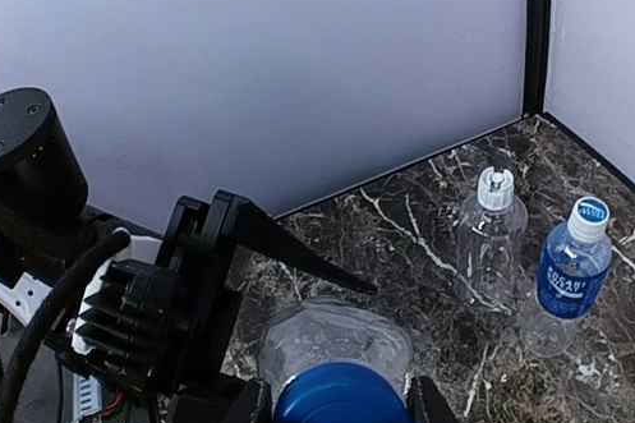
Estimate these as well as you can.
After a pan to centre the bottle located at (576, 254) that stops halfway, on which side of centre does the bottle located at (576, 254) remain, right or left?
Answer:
right
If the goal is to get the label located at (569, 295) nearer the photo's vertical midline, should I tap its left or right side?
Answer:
right
